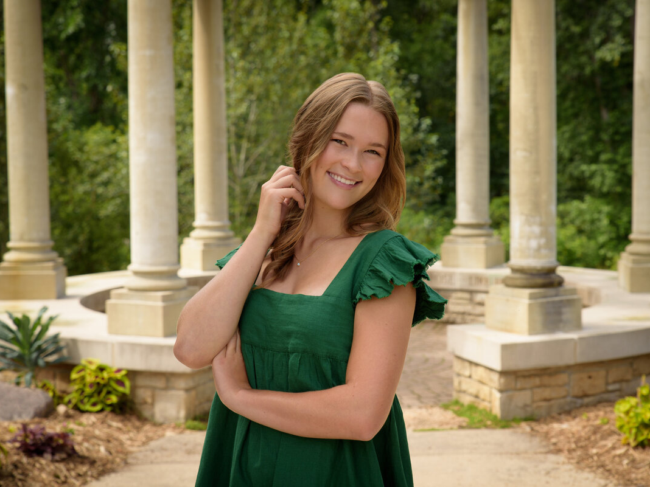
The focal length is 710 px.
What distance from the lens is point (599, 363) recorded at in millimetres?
9178

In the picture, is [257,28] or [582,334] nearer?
[582,334]

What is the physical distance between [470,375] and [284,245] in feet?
23.6

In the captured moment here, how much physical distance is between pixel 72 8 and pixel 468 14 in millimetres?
17965

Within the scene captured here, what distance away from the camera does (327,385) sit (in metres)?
2.58

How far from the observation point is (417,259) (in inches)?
100

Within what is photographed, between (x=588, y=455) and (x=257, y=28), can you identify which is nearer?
(x=588, y=455)

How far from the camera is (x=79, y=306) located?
1203 centimetres

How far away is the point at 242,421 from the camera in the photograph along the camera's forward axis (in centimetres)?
280

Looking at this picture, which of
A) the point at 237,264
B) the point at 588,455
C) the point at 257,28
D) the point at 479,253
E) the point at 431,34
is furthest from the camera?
the point at 431,34

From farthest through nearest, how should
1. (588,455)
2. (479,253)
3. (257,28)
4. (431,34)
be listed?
1. (431,34)
2. (257,28)
3. (479,253)
4. (588,455)

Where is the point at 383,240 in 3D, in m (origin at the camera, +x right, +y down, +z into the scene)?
(0.22, -0.01, 2.65)

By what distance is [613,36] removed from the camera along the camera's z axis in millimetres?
22098

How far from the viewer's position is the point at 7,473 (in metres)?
6.59

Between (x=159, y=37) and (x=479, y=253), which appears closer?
(x=159, y=37)

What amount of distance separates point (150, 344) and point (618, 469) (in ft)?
18.1

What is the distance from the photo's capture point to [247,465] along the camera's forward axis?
108 inches

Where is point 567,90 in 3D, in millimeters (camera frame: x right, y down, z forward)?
(8884, -5596, 25744)

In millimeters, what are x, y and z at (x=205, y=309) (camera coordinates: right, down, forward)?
(-451, 248, 2682)

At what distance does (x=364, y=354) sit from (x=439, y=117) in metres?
30.1

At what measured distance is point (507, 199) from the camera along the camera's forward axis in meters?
25.8

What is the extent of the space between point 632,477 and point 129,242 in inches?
740

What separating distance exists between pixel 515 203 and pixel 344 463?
7631 mm
